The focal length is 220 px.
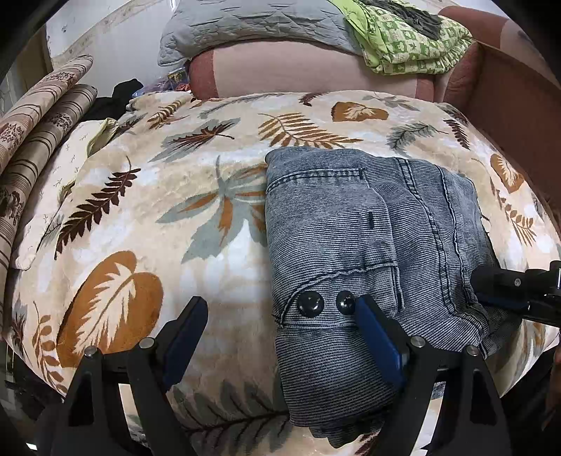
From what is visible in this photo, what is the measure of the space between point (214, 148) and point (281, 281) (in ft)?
0.810

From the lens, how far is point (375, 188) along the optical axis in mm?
148

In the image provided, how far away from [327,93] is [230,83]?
0.897ft

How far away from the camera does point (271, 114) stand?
0.354 m

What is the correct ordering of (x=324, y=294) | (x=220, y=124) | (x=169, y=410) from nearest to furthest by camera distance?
(x=169, y=410), (x=324, y=294), (x=220, y=124)

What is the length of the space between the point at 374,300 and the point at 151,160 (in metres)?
0.355

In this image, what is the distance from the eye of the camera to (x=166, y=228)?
19.6cm

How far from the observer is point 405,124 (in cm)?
32.8

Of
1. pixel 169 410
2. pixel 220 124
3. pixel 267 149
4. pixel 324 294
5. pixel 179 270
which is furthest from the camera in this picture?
pixel 220 124

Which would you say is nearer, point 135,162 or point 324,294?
point 324,294

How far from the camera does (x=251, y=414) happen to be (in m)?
0.104

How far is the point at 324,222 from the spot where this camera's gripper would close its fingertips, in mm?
54

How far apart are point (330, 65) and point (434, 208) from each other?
1.807ft

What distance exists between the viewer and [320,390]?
0.275 ft

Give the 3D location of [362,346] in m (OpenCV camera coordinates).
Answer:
(0.042, 0.053, 0.093)

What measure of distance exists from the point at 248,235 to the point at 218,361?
106 millimetres

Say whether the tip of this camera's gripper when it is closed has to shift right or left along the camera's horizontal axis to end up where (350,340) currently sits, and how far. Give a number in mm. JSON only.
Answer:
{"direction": "right", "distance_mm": 36}

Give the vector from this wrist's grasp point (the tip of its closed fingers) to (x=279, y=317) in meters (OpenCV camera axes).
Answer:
(0.000, 0.008, -0.015)

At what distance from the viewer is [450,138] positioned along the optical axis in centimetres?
30.9

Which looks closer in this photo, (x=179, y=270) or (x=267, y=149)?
(x=179, y=270)

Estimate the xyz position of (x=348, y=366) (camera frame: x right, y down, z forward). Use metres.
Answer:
(0.033, 0.061, 0.088)

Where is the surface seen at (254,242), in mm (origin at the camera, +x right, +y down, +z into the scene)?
(-21, 1, 182)

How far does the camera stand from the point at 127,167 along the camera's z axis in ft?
0.917

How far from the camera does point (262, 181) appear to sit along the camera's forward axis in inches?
9.13

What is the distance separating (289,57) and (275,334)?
2.098 ft

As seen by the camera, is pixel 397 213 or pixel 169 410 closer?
pixel 169 410

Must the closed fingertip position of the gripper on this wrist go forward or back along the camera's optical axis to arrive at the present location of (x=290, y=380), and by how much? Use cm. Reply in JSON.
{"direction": "back", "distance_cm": 3.6}
